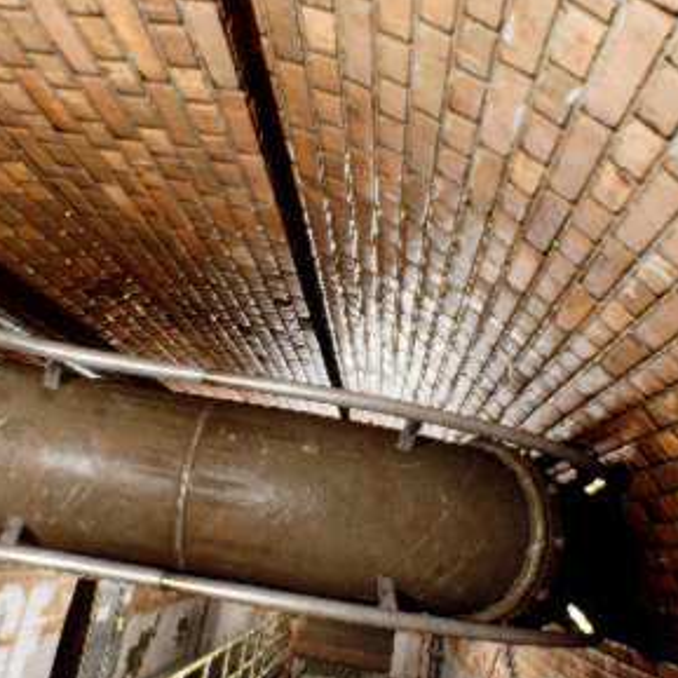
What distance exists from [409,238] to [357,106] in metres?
0.68

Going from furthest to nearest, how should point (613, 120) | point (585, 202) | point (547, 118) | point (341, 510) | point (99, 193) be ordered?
point (99, 193) > point (341, 510) > point (585, 202) > point (547, 118) > point (613, 120)

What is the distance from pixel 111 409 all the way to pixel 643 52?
144 centimetres

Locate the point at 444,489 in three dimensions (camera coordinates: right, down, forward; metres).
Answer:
(0.27, 0.39, 1.91)

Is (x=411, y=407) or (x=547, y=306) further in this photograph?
(x=547, y=306)

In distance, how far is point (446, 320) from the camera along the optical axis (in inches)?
121

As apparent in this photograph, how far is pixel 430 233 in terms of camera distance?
241 cm

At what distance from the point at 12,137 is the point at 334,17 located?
1.20 m

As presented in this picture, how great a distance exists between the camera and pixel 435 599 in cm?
195

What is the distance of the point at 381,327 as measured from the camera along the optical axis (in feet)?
12.3

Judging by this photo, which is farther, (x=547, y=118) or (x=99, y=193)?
(x=99, y=193)

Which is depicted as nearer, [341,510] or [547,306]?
[341,510]

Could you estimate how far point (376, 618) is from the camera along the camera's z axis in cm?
174

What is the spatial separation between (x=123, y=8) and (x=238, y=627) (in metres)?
18.4

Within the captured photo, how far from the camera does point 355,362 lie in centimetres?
476

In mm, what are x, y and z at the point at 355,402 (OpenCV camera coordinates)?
(39, 159, 1857)

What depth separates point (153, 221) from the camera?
110 inches

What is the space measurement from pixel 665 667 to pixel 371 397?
2.08 metres

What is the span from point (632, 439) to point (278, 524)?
1.26 m

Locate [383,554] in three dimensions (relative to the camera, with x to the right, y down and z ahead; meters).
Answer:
(0.11, 0.53, 1.84)

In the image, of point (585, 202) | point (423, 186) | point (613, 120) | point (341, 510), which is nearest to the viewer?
point (613, 120)

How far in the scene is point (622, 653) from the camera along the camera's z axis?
359cm

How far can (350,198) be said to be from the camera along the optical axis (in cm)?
249
